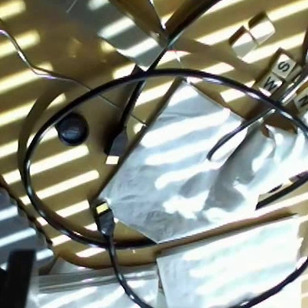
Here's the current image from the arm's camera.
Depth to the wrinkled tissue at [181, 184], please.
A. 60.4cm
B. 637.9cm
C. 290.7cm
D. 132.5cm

A. 60.4cm

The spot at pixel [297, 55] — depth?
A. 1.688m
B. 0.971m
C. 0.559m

C. 0.559m

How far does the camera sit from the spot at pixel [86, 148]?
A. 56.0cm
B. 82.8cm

A. 56.0cm

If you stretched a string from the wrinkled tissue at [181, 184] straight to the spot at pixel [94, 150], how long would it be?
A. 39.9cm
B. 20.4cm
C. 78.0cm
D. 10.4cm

D. 10.4cm

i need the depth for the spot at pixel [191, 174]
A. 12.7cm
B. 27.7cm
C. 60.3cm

C. 60.3cm

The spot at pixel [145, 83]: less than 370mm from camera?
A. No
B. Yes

A. No

